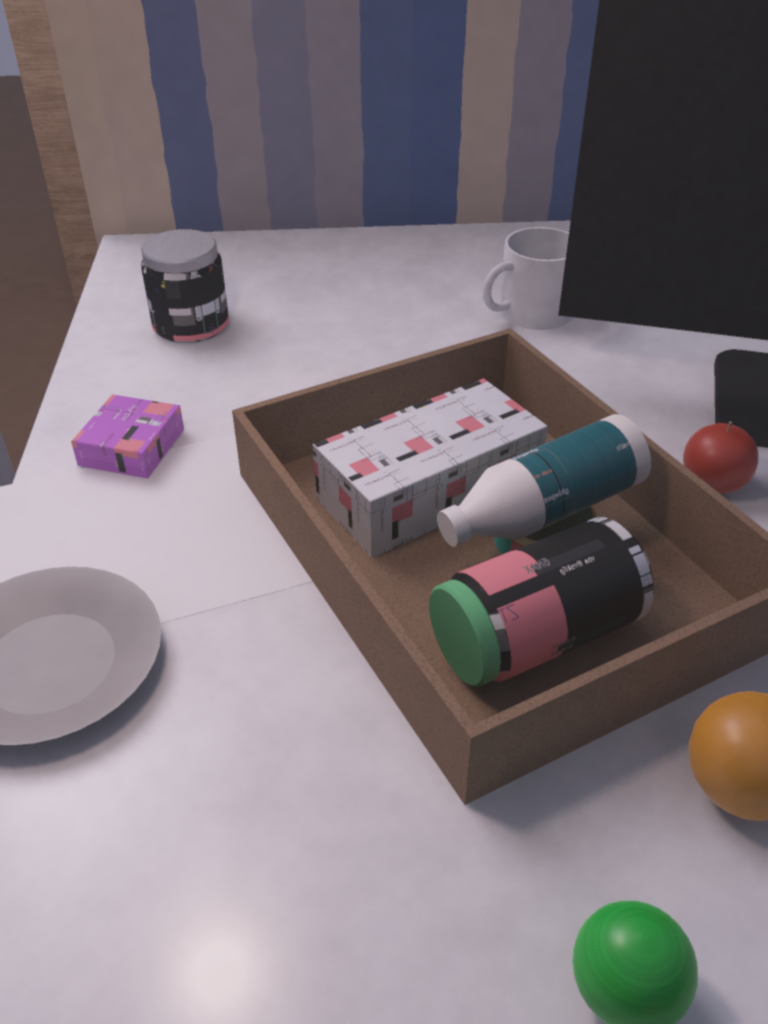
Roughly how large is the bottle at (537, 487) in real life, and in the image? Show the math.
Physical size ≈ 18.4 cm
Edges: (441, 532), (644, 439)
Size in pixels = √((644 - 441)² + (532 - 439)²) = 223 px
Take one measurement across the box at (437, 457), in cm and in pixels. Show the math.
Physical size ≈ 20.4 cm
Edges: (325, 508), (531, 415)
Size in pixels = √((531 - 325)² + (508 - 415)²) = 226 px
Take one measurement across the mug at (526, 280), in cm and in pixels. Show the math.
Physical size ≈ 11.9 cm
Edges: (524, 228), (528, 328)
Size in pixels = √((528 - 524)² + (328 - 228)²) = 100 px
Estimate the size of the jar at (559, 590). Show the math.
Physical size ≈ 16.6 cm
Edges: (439, 645), (644, 552)
Size in pixels = √((644 - 439)² + (645 - 552)²) = 225 px
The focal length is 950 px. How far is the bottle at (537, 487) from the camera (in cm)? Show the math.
Distance from the camera = focal length × physical size / size in pixels = 950 × 18.4 / 223 = 78.4 cm
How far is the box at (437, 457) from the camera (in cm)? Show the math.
Distance from the camera = focal length × physical size / size in pixels = 950 × 20.4 / 226 = 85.8 cm
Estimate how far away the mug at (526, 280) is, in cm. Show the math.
Distance from the camera = focal length × physical size / size in pixels = 950 × 11.9 / 100 = 113.0 cm
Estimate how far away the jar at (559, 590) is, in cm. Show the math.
Distance from the camera = focal length × physical size / size in pixels = 950 × 16.6 / 225 = 70.1 cm
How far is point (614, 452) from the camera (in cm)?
76.1
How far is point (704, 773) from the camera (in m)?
0.603
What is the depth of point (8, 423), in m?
2.499
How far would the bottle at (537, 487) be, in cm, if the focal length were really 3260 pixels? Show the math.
Distance from the camera = focal length × physical size / size in pixels = 3260 × 18.4 / 223 = 269.0 cm
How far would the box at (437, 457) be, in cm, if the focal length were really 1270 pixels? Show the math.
Distance from the camera = focal length × physical size / size in pixels = 1270 × 20.4 / 226 = 114.6 cm
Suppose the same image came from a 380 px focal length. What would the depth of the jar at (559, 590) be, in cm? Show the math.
Distance from the camera = focal length × physical size / size in pixels = 380 × 16.6 / 225 = 28.0 cm
